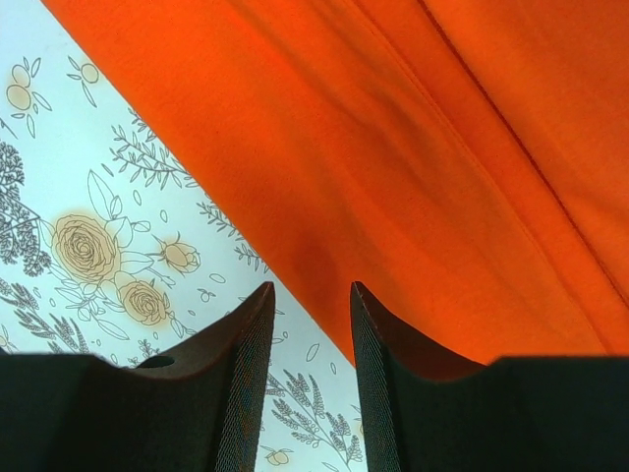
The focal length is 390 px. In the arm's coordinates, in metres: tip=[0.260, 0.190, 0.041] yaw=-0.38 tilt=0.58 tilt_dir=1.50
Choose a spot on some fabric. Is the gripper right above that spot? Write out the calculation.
Fabric: at (423, 149)
Where the gripper would land: (322, 265)
Offset right in the image: about 0.039 m
Offset up in the image: about 0.051 m
Image right, in the arm's axes = (cos(yaw), sin(yaw)) = (cos(-0.38), sin(-0.38)) = (0.929, -0.371)
Image up, in the arm's axes = (-sin(yaw), cos(yaw)) = (0.371, 0.929)
Move = offset right * image right + offset up * image up = 0.039 * (0.929, -0.371) + 0.051 * (0.371, 0.929) = (0.055, 0.033) m
Target = tip + move = (0.260, 0.190) + (0.055, 0.033) = (0.315, 0.223) m
Distance to move = sqrt(0.055^2 + 0.033^2) = 0.064 m
Lined up (within 0.02 m)? 0.064 >= 0.02, so no
